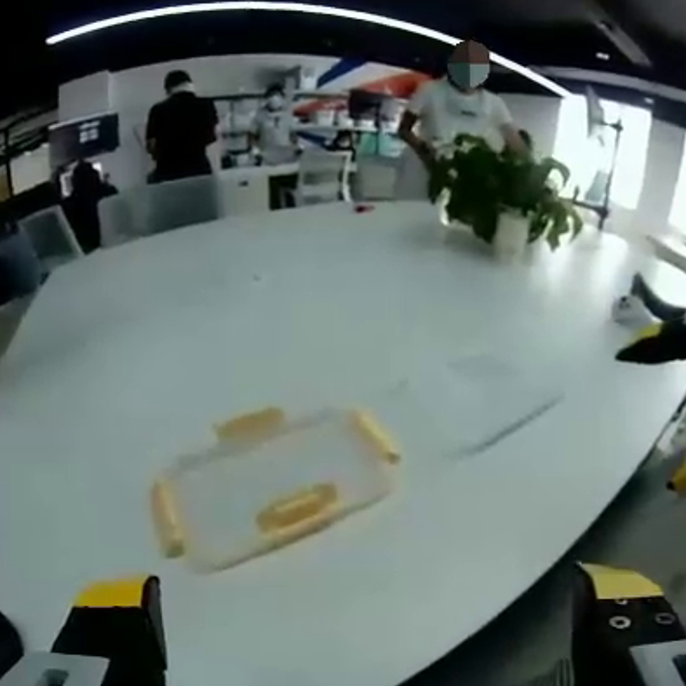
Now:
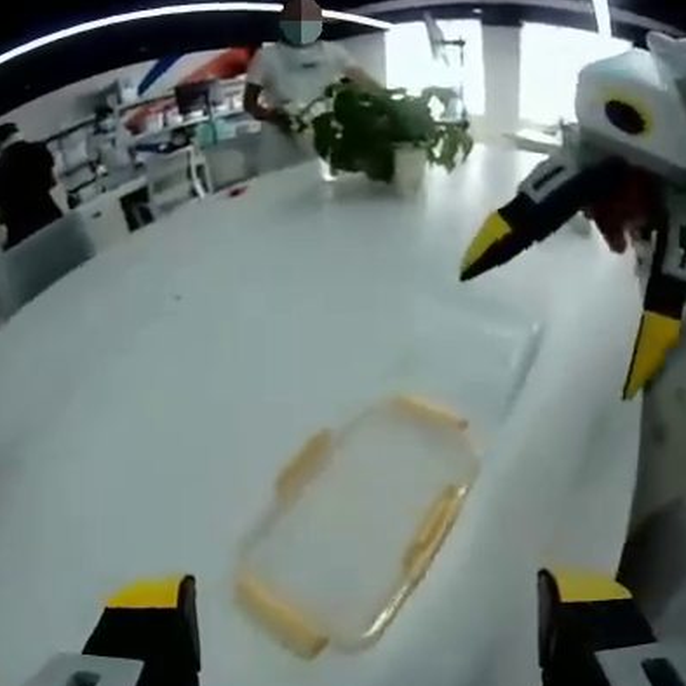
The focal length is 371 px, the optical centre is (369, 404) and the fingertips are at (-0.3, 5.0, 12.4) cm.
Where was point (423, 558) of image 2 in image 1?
[283, 532]
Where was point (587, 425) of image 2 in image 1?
[529, 505]
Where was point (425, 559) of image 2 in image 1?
[286, 535]
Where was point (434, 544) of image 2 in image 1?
[298, 527]
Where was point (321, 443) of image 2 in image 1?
[268, 418]
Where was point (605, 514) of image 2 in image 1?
[492, 583]
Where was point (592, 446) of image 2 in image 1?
[516, 525]
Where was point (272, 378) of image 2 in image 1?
[282, 364]
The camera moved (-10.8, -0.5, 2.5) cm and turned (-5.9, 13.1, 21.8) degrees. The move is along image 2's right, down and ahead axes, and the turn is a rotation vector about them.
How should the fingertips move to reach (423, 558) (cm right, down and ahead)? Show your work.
In image 1: (283, 532)
Lens distortion: small
With the camera's turn undone = (283, 532) rotated by (5.9, -13.1, -21.8) degrees = (244, 538)
Shift in x = 244 - 423 = -179 px
Pixels from centre = 244 - 369 = -125 px
Depth = (focal length * move right - pixels from centre * move ahead) / shift = (371 * (-10.8) - (-125) * 2.5) / (-179) = (-4006.8 - (-312.5)) / (-179) = -3694.3 / (-179) = 20.6 cm
Right of the camera ≈ 3.3 cm
Down from the camera ≈ 9.2 cm
Offset = (right, down, depth) - fingertips = (3.3, 9.2, 20.6) - (-0.3, 5.0, 12.4) = (3.6, 4.2, 8.2) cm
Between the fingers? no
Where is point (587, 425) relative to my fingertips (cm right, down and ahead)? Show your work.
In image 1: (529, 505)
Lens distortion: too large to triangulate
Depth by eye ≈ 27.7 cm
Right of the camera ≈ 18.7 cm
Down from the camera ≈ 1.8 cm
Offset = (right, down, depth) - fingertips = (18.7, 1.8, 27.7) - (-0.3, 5.0, 12.4) = (19.0, -3.2, 15.3) cm
Between the fingers? no
